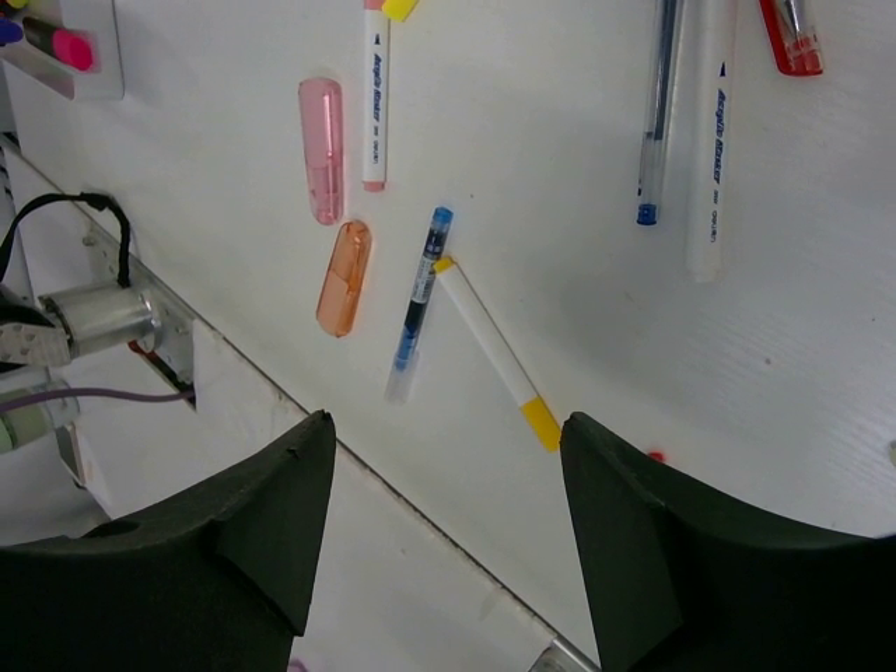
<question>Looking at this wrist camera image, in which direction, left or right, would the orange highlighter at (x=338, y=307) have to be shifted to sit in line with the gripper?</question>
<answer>right</answer>
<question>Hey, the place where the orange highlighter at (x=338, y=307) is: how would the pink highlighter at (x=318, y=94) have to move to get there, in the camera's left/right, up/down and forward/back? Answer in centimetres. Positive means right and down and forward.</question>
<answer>+0.0, +11.9, +5.3</answer>
